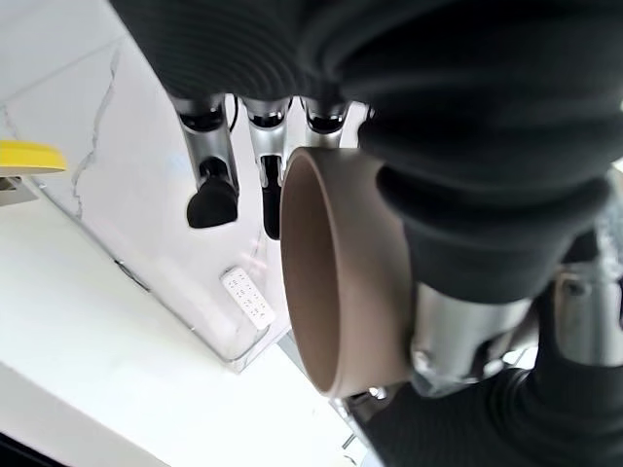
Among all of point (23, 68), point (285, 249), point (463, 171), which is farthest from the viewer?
point (23, 68)

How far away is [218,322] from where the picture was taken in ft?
2.86

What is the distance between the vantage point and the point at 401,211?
6.8 cm

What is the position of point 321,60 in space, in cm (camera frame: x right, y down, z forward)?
(0.1, -3.8, 6.1)

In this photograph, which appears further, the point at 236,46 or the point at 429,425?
the point at 429,425

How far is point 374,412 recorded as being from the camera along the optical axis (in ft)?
0.46

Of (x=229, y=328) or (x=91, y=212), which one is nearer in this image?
(x=91, y=212)

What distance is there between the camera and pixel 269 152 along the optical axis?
0.14 m

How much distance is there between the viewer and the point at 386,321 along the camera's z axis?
3.81 inches

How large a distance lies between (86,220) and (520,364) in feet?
2.67

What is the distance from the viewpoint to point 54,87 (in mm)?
598

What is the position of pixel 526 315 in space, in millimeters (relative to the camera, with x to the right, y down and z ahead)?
(72, 22, 104)

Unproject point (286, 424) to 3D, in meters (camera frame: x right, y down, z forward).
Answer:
(-0.090, 0.508, 0.885)

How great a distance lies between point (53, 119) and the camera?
1.989ft

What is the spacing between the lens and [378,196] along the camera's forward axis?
0.10 meters

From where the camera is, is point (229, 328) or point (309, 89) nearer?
point (309, 89)

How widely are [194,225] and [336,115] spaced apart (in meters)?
0.07

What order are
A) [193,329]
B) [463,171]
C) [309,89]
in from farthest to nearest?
[193,329], [309,89], [463,171]

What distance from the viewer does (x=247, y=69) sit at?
71 millimetres

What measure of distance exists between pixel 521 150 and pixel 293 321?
0.495 ft

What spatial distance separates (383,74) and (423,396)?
0.11 m

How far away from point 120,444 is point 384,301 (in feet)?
0.96

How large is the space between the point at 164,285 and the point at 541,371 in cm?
82.3
